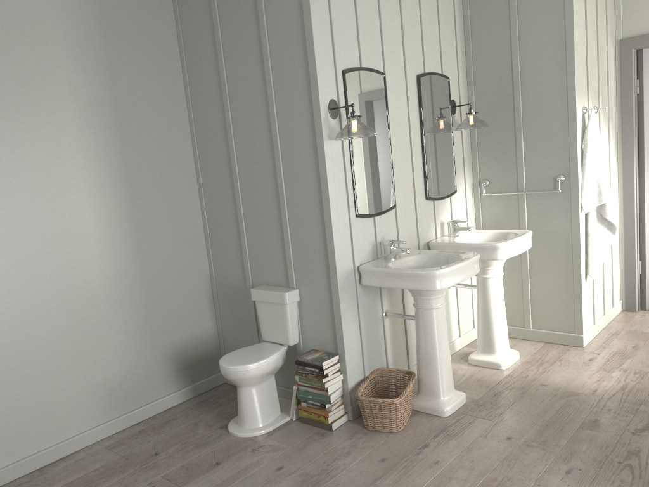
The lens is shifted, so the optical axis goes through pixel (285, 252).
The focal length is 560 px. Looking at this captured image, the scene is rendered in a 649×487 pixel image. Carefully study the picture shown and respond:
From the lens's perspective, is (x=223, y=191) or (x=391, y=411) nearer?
(x=391, y=411)

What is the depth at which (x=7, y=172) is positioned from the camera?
3015 mm

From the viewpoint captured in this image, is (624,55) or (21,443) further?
(624,55)

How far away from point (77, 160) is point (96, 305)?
2.88 feet

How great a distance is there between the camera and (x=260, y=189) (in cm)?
350

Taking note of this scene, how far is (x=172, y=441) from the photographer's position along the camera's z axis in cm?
331

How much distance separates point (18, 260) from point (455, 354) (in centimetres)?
303

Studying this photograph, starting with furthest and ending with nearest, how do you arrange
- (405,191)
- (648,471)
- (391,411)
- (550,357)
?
(550,357), (405,191), (391,411), (648,471)

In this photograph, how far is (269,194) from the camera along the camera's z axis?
3.45 meters

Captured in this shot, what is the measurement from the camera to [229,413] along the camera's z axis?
3614 millimetres

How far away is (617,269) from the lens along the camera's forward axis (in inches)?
183

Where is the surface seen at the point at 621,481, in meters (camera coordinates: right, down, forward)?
(1.48, 1.01, 2.47)

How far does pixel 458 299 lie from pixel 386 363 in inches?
38.9

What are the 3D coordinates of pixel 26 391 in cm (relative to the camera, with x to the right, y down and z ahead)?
(-144, 78, 312)

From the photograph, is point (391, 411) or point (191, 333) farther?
point (191, 333)

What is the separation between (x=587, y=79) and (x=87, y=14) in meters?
3.35

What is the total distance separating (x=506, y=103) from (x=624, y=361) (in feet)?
6.42

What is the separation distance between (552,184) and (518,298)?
901 mm

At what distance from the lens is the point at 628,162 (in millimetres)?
4498

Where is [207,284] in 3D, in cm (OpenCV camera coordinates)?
(-56, 23, 400)

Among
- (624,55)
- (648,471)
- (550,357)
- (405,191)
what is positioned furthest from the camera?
(624,55)

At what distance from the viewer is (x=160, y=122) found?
369 centimetres

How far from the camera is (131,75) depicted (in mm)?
3525
